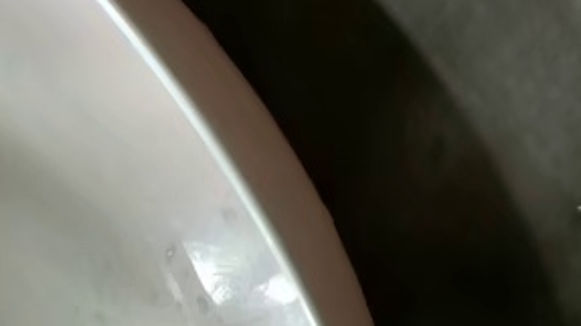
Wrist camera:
Operator: What distance is the point at x=547, y=104 from the camera at?
a) 2 centimetres
b) 1 centimetre
c) 6 centimetres
d) 4 centimetres
Robot: c) 6 centimetres
Operator: Along the viewing direction, how far away is the point at x=533, y=183?
a) 4 centimetres
b) 7 centimetres
Robot: b) 7 centimetres
Operator: From this vantage point, how far off is the point at x=399, y=65?
a) 7 centimetres
b) 4 centimetres
Robot: a) 7 centimetres
Operator: What's the distance from my viewpoint to the point at x=86, y=197?
a) 18 centimetres
b) 5 centimetres
c) 11 centimetres
d) 7 centimetres
Robot: c) 11 centimetres
Operator: Which has the larger distance to the camera, the point at x=51, y=286 or the point at x=476, y=71?
a) the point at x=51, y=286
b) the point at x=476, y=71
Robot: a) the point at x=51, y=286
Operator: How far does the point at x=158, y=229 lie from the point of view of this shot?
a) 5 centimetres
b) 3 centimetres
c) 11 centimetres
d) 1 centimetre
Robot: c) 11 centimetres
